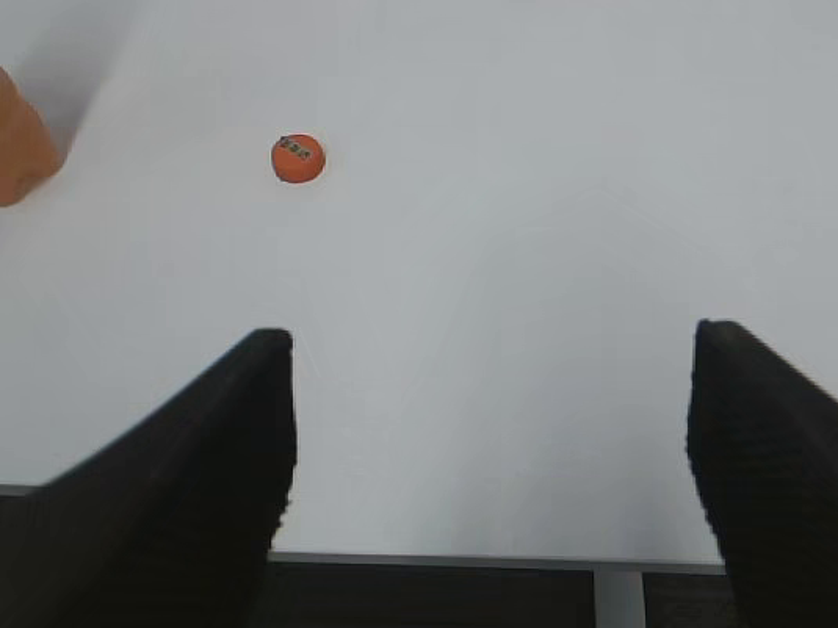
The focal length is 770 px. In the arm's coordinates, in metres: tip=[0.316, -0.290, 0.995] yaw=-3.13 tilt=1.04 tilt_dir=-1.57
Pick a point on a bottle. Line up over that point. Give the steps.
Bottle: at (28, 157)
Going straight down, the gripper lands at: (486, 619)
Error right in the picture ≈ -0.243 m
Error up in the picture ≈ 0.226 m
Picture right, in the arm's axes = (cos(yaw), sin(yaw)) = (cos(-3.13), sin(-3.13)) = (-1.000, -0.012)
Picture up, in the arm's axes = (-sin(yaw), cos(yaw)) = (0.012, -1.000)
Move = error right × picture right + error up × picture up = -0.243 × (-1.000, -0.012) + 0.226 × (0.012, -1.000) = (0.246, -0.223) m
New position = tip + move = (0.316, -0.290) + (0.246, -0.223) = (0.562, -0.513) m
Length of the move = √(0.246² + (-0.223)²) = 0.332 m
Lined up before the move (within 0.02 m)? 0.332 ≥ 0.02, so no
